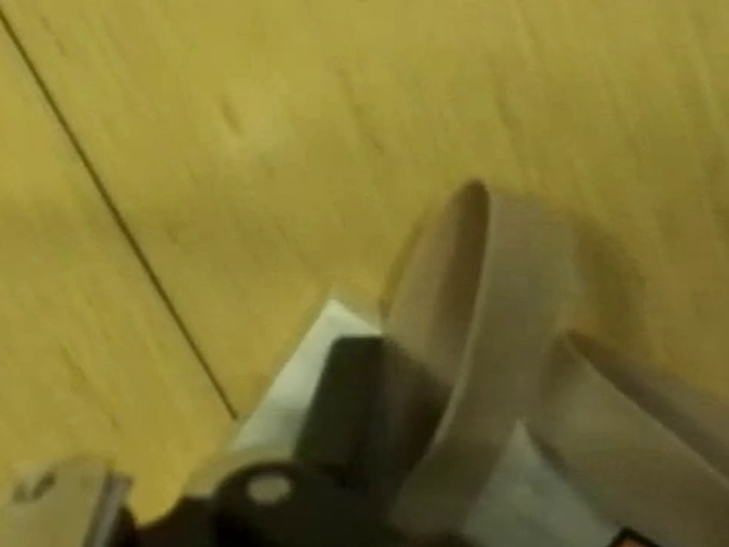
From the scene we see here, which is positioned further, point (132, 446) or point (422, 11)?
point (132, 446)

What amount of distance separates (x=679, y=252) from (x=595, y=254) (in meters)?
0.01

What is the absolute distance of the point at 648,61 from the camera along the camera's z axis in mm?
152

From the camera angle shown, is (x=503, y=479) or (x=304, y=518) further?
(x=503, y=479)

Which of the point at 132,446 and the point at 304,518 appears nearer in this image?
the point at 304,518

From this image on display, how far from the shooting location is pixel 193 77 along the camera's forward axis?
0.514 ft

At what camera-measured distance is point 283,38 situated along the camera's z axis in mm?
154

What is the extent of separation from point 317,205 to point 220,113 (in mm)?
18

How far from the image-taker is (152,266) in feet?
0.55

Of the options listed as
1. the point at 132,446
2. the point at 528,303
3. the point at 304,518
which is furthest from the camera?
the point at 132,446

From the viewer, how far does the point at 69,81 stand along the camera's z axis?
0.16 m

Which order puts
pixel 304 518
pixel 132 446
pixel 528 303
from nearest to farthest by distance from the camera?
1. pixel 304 518
2. pixel 528 303
3. pixel 132 446

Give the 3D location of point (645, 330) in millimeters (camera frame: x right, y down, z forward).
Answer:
(43, 9, 167)

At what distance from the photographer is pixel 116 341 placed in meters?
0.17

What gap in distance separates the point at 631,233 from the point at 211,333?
6.4 centimetres

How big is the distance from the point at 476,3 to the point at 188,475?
0.278 ft

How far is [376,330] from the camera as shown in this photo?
0.551ft

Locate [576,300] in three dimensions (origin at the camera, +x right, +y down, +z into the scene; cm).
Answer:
(3.2, 0.4, 16.5)

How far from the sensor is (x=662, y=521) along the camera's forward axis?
157 mm

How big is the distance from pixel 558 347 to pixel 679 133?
3.5cm

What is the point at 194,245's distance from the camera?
0.543 ft

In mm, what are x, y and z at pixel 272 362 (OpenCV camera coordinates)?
(-13, 13, 172)

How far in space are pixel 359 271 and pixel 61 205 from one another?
0.04m
